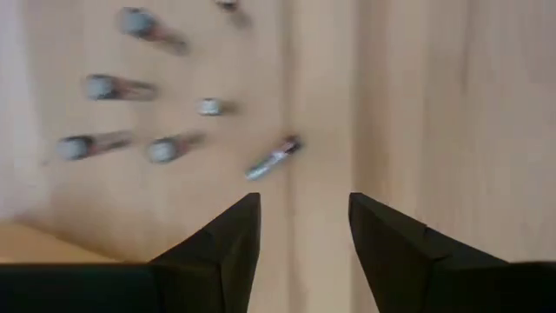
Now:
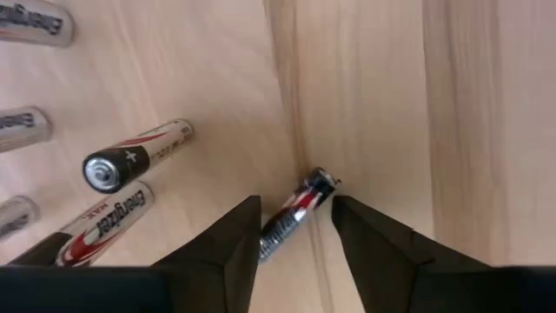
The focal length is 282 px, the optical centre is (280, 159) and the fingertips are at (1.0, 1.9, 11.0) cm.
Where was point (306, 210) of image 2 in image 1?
[285, 154]
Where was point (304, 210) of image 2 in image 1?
[286, 153]
